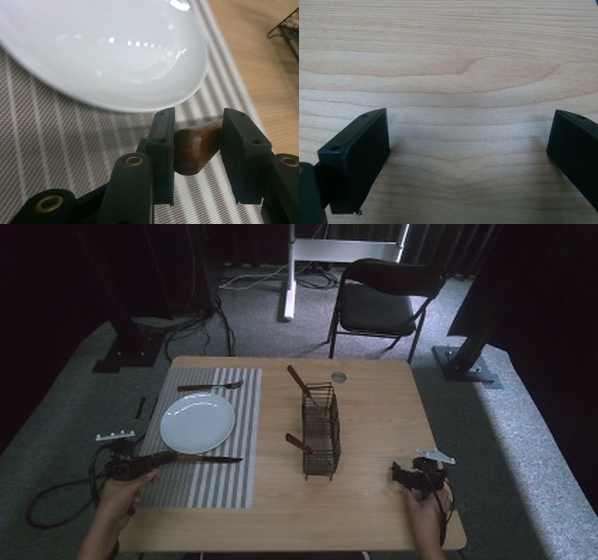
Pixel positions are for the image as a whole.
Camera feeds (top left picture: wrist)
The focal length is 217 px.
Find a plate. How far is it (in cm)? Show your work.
Location: (91, 49)
Opposite edges: (12, 56), (206, 56)
Size in pixels = 206 − 12 = 194 px
Real size ≈ 17.5 cm
Distance = focal length × real size ÷ size in pixels = 217 × 17.5 ÷ 194 = 19.6 cm
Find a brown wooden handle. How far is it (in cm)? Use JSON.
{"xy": [194, 150], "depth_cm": 9.0}
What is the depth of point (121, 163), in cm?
7.1
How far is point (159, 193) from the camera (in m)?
0.08
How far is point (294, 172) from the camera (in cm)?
6.5
